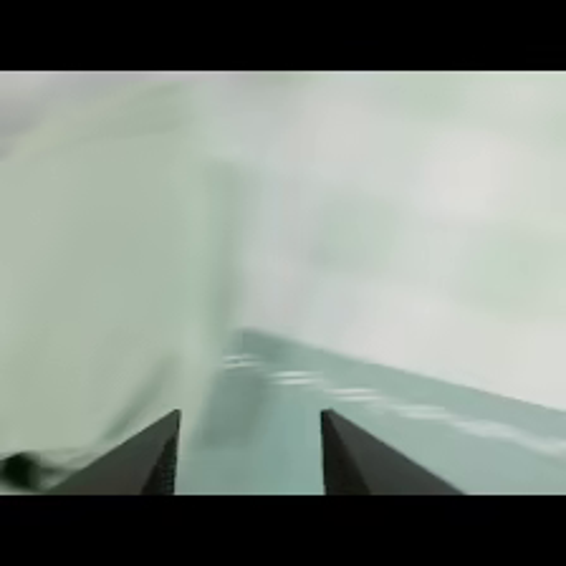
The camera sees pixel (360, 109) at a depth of 0.302 metres.
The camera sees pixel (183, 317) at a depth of 0.333 metres.
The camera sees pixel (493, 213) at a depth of 0.293 metres.
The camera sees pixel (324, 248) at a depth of 0.313 metres.
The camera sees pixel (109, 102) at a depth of 0.331 metres.
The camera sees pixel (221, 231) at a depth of 0.324 metres.
